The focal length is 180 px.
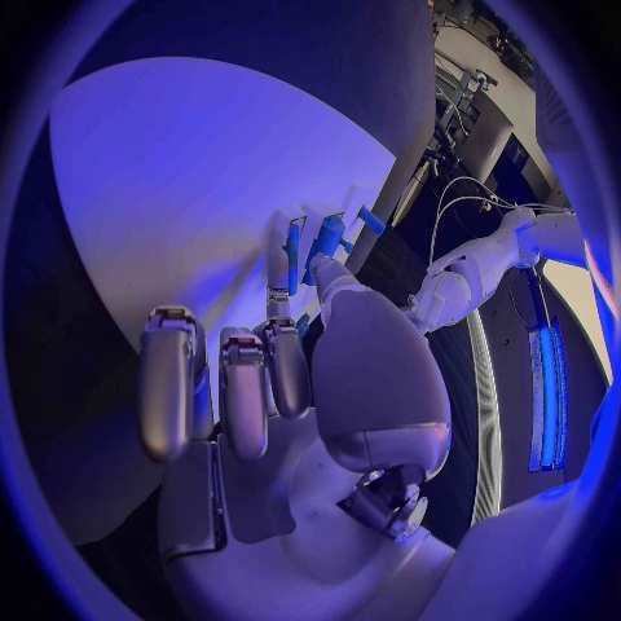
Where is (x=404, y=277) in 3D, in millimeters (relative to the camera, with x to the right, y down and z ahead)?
(1085, -283, 1722)

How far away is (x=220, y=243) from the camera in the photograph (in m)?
0.09

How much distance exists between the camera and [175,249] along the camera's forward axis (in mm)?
69

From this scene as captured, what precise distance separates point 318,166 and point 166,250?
0.12m

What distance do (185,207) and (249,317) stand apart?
0.12 meters

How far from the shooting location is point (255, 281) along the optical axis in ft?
0.48

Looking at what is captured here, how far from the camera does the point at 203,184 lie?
6.3 cm

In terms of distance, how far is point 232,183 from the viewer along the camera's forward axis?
0.07m

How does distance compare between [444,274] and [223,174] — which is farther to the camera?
[444,274]

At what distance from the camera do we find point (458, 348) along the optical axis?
5.234 feet

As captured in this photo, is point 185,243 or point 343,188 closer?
point 185,243

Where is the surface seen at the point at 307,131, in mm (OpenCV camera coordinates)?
(1, -90, 88)

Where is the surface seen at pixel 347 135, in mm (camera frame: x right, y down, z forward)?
(36, -119, 117)

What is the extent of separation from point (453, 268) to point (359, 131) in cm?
29.3

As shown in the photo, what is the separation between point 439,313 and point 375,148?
0.792 feet

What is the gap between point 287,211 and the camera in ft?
0.38

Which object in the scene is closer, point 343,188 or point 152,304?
point 152,304

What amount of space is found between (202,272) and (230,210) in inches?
1.34

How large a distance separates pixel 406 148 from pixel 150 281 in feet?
1.45

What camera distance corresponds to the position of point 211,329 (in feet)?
0.43

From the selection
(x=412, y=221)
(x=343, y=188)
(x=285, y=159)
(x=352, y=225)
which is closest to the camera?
(x=285, y=159)

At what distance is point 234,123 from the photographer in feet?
0.18

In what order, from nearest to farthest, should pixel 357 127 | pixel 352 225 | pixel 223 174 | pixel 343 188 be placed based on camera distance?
pixel 223 174
pixel 357 127
pixel 343 188
pixel 352 225
